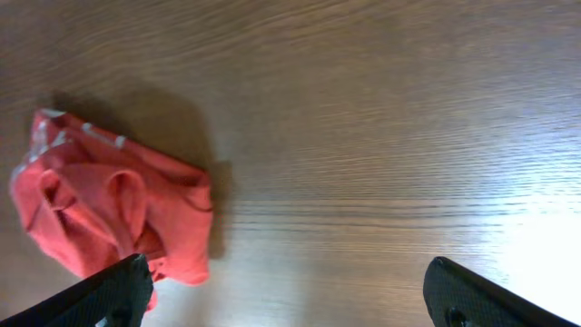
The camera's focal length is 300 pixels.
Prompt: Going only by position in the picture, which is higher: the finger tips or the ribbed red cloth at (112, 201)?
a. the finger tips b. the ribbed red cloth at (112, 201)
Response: b. the ribbed red cloth at (112, 201)

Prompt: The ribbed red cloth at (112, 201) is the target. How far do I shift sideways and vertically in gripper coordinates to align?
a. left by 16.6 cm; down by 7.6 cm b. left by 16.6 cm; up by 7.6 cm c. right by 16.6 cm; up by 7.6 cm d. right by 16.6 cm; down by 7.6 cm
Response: a. left by 16.6 cm; down by 7.6 cm

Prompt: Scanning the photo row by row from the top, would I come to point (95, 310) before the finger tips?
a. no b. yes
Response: a. no

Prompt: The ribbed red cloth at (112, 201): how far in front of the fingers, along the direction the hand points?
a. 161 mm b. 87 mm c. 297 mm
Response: a. 161 mm

